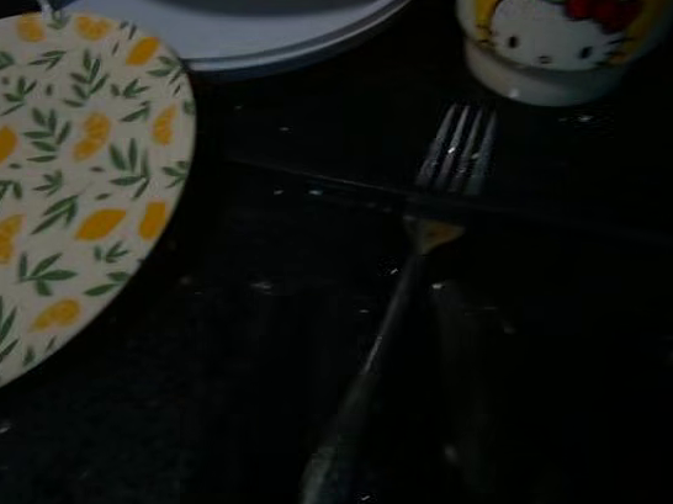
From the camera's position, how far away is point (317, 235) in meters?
0.191

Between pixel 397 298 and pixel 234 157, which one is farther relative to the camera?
pixel 234 157

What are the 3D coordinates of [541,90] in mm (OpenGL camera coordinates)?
(84, 66, -201)

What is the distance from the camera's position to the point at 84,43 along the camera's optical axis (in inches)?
9.31

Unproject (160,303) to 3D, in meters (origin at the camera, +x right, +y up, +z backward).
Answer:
(-0.064, -0.019, -0.183)

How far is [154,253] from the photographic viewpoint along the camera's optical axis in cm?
19.5

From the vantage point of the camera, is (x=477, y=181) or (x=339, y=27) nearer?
(x=477, y=181)

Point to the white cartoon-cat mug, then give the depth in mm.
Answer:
(560, 15), 168 mm

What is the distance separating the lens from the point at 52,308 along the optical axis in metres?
0.175

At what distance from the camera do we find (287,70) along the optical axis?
22.8cm

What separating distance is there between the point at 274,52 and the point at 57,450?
0.176 meters

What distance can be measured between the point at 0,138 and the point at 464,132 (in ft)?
0.685

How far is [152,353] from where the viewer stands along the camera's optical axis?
0.568 feet

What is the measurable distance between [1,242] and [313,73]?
0.152 meters

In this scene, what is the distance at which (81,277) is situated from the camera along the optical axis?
18.1cm

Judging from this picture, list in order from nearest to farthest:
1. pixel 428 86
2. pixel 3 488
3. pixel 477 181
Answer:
1. pixel 3 488
2. pixel 477 181
3. pixel 428 86

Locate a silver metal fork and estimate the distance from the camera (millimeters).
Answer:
(436,234), 184 millimeters

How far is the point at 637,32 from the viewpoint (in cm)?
17.1

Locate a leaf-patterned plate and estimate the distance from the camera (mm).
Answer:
(43,187), 210 mm

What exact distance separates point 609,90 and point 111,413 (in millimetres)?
230
